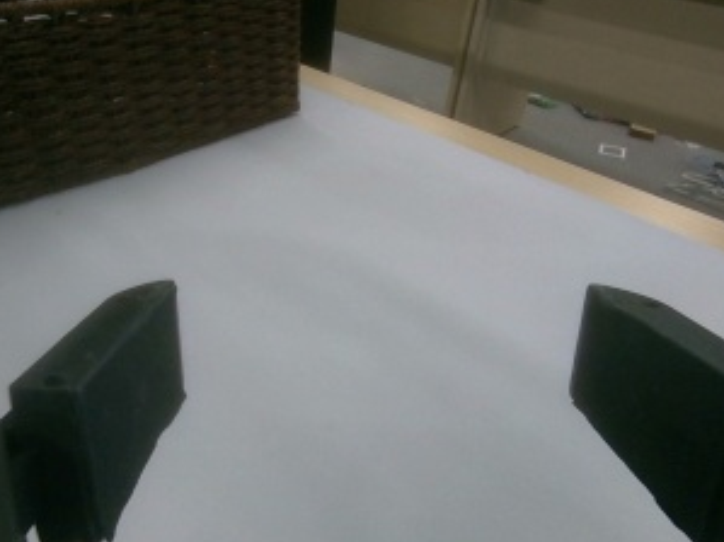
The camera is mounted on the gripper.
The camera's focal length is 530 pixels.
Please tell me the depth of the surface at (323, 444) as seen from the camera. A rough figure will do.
Somewhere near 9 inches.
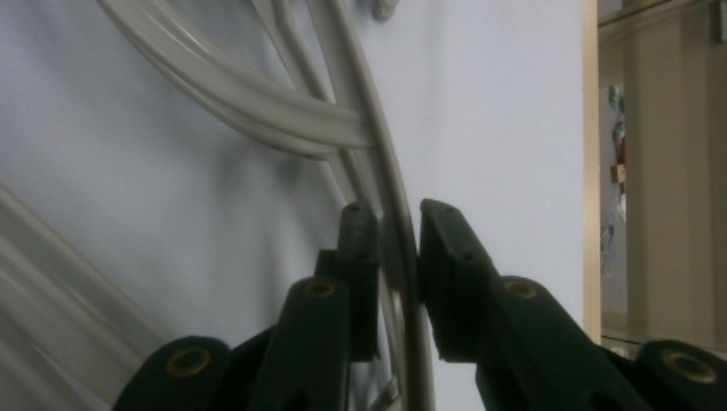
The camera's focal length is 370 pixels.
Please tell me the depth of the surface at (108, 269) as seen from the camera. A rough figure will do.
Somewhere near 4 inches.
